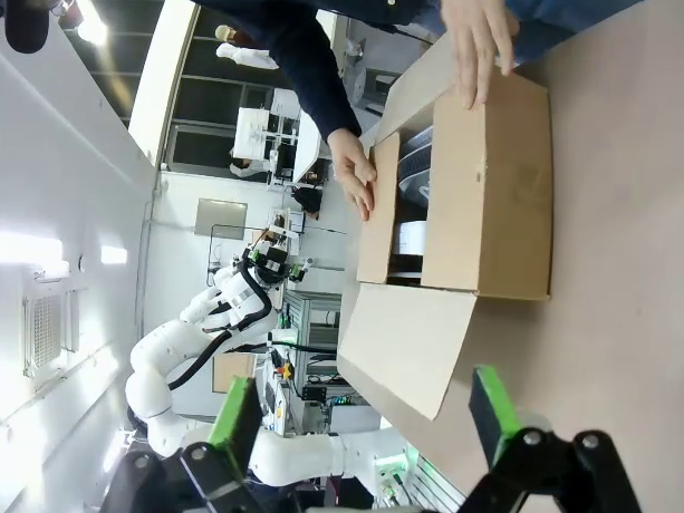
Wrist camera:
foreground pick, the spot at pixel (444, 331) vs the spot at pixel (394, 119) = the spot at pixel (444, 331)
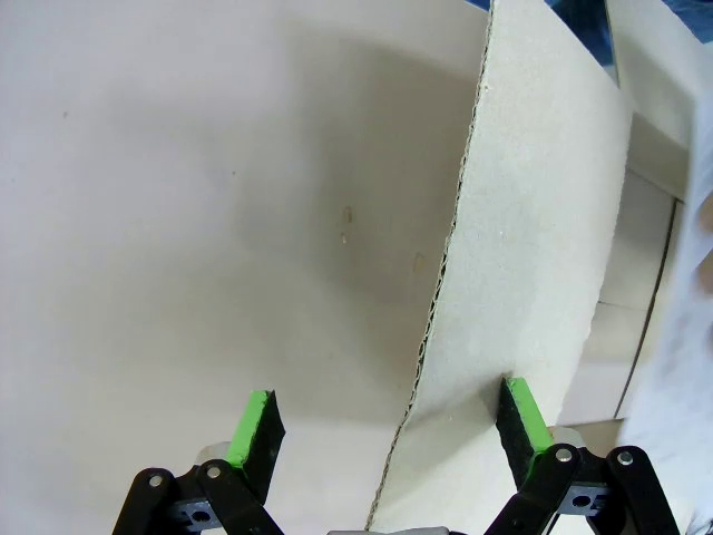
foreground pick, the spot at pixel (194, 410) vs the spot at pixel (143, 81) = the spot at pixel (143, 81)
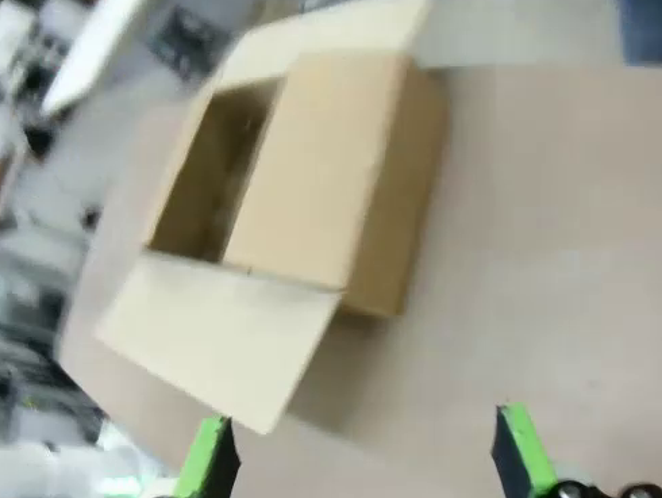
foreground pick, the spot at pixel (451, 456) vs the spot at pixel (343, 317) = the spot at pixel (451, 456)
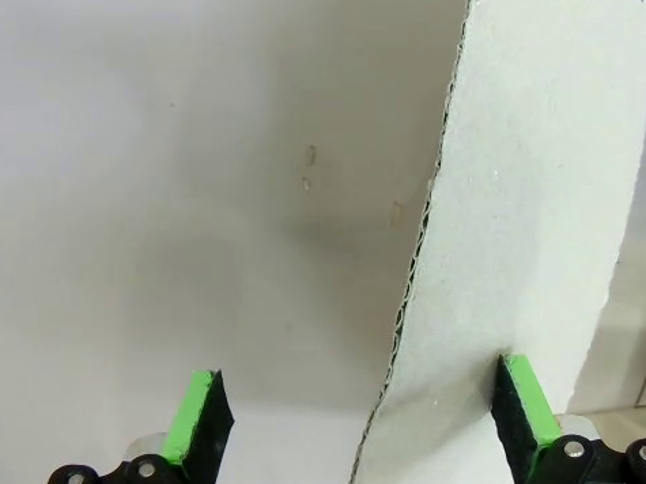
foreground pick, the spot at pixel (74, 267) vs the spot at pixel (525, 63) = the spot at pixel (525, 63)
